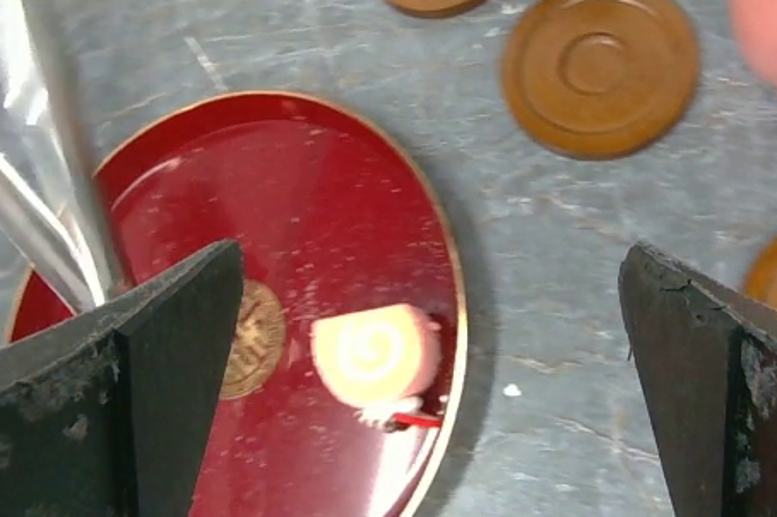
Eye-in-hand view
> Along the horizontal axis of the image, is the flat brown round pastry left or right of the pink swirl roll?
left
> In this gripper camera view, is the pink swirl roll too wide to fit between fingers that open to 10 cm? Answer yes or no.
no
